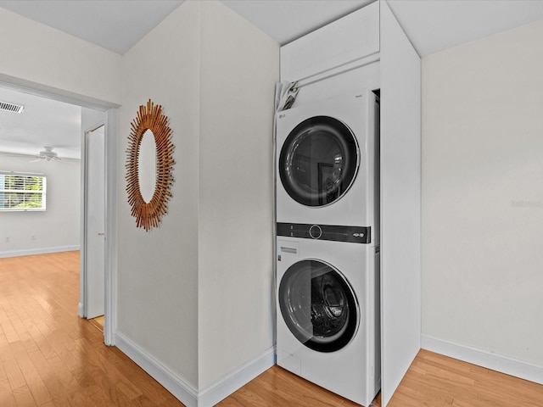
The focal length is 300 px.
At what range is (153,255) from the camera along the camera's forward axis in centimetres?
204

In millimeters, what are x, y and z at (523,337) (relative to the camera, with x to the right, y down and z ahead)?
(1708, 904, 2057)

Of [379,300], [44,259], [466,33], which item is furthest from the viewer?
[44,259]

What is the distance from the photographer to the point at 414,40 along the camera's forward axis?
219 cm

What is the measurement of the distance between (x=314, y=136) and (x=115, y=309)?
2087mm

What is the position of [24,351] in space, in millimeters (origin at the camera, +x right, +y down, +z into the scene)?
(-1943, 1163, 2389)

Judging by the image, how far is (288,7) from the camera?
1.83 metres

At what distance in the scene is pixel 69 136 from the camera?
5148 millimetres

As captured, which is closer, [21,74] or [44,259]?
[21,74]

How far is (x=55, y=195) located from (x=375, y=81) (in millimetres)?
8241

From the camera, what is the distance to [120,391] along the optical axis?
6.19ft

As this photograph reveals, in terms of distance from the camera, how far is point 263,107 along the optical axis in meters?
2.12

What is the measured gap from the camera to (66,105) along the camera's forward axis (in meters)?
3.54

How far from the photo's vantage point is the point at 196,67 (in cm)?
171

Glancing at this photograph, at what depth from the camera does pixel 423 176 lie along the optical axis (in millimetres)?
2447

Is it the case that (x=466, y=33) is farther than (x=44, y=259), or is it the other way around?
(x=44, y=259)

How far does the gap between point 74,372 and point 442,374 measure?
99.5 inches

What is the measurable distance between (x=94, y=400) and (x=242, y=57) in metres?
2.29

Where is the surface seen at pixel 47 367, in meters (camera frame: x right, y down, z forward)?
(-1.59, 1.17, 2.16)

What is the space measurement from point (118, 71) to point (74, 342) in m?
2.26

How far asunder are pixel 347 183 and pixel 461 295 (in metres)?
1.40

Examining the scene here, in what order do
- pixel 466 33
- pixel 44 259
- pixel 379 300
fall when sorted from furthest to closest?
pixel 44 259 > pixel 466 33 > pixel 379 300
